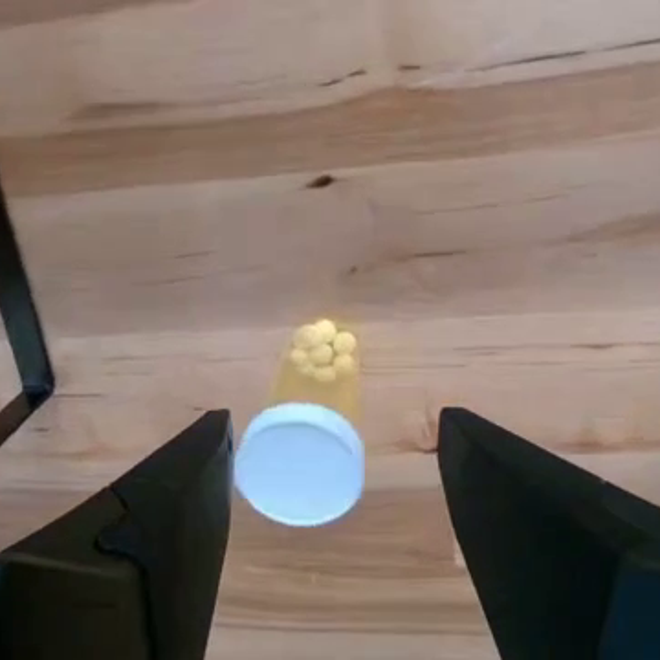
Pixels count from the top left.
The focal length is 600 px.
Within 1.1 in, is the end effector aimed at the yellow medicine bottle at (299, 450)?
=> Yep.
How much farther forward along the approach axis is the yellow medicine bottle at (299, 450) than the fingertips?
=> The fingertips would come level with the yellow medicine bottle at (299, 450) after a forward move of 0.7 cm.
